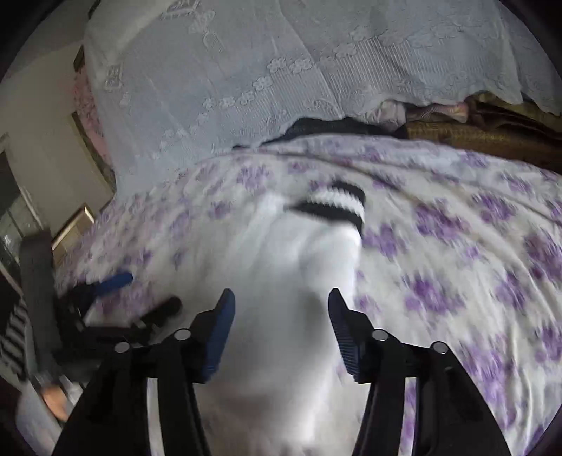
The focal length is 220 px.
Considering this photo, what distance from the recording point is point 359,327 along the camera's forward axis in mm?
84

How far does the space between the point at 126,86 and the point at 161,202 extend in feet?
1.72

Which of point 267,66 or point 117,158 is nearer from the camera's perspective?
point 267,66

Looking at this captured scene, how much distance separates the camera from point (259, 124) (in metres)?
0.53

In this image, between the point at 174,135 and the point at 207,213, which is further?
the point at 174,135

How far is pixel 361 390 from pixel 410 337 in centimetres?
5.2

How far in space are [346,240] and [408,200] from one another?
11.6 cm

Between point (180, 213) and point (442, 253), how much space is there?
0.43 meters

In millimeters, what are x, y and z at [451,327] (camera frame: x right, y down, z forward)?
(130, 69, 118)

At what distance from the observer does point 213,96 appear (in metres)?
0.50

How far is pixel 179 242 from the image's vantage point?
1.042ft

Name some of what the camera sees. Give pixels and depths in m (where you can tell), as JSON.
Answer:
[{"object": "pale lace cloth", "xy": [246, 70]}, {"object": "bed", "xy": [457, 246], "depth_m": 0.158}, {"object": "white sock", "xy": [281, 253], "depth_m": 0.195}]

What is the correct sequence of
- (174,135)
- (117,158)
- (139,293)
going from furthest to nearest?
(117,158), (174,135), (139,293)

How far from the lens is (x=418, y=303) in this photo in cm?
14.5

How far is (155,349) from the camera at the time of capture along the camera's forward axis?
67 millimetres

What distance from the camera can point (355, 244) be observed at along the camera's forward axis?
0.18m

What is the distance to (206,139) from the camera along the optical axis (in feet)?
2.01

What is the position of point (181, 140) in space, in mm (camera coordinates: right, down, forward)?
(-346, -335, 632)
